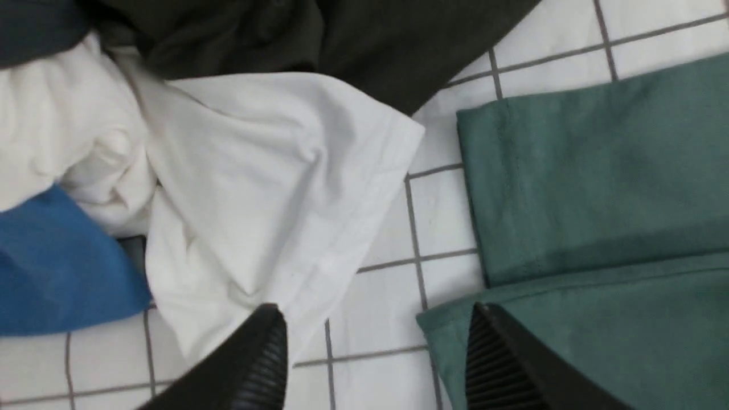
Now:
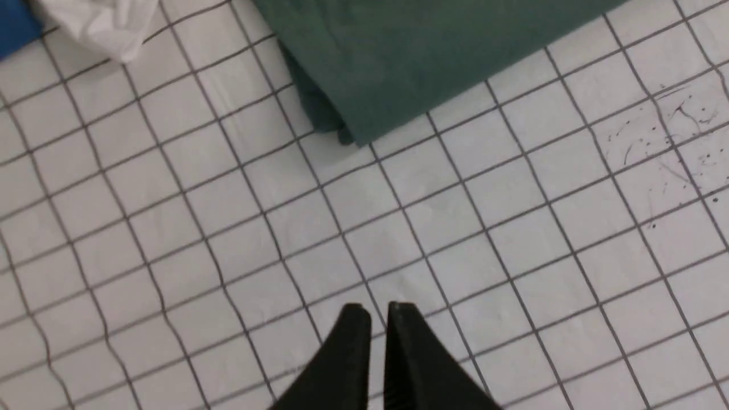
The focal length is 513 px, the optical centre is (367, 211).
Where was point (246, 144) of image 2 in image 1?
out of view
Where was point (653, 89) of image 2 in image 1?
out of view
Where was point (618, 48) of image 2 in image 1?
out of view
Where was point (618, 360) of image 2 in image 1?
out of view
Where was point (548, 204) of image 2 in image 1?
out of view
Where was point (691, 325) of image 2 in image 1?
out of view
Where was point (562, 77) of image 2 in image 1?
out of view
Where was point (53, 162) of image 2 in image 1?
out of view
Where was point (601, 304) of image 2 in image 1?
out of view
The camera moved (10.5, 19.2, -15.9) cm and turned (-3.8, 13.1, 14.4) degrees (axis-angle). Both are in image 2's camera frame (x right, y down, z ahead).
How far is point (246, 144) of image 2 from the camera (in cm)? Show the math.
Same point in image 1: out of view, so can't triangulate
Depth ≈ 38.6 cm
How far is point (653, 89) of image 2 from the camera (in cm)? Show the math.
Same point in image 1: out of view, so can't triangulate
Depth ≈ 37.0 cm
